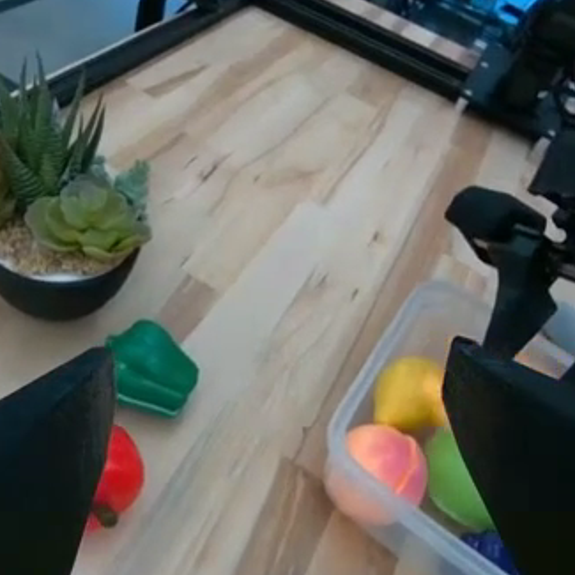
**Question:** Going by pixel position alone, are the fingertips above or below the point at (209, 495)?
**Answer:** above

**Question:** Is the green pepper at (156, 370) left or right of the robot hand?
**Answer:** left

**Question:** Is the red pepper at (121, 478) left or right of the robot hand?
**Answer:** left

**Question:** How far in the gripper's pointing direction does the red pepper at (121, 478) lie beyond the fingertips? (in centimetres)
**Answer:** 12.5 cm

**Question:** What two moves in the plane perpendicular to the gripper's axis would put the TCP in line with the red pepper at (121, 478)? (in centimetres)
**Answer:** 5.9 cm to the left, 13.1 cm down

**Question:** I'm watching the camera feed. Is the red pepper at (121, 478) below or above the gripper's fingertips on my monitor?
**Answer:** below

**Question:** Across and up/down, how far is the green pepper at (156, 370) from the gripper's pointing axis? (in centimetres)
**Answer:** 4.8 cm to the left, 10.7 cm down

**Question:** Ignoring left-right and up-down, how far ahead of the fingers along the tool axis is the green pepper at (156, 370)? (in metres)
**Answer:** 0.186 m

